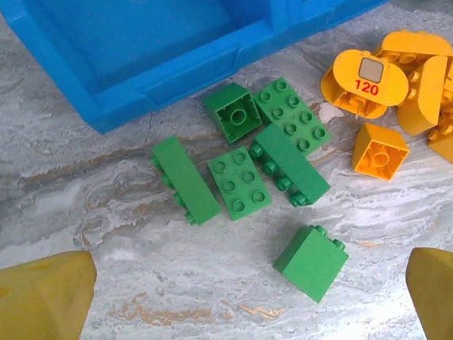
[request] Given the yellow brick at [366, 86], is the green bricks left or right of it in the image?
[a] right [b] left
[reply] b
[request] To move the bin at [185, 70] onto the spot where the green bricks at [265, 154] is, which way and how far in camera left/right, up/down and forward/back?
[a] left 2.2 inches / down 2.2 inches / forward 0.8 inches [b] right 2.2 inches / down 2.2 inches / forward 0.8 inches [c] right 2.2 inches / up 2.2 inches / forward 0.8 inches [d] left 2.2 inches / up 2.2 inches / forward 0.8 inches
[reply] b
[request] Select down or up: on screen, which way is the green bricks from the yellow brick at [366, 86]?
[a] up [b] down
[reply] b
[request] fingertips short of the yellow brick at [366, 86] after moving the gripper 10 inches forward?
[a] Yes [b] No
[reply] b
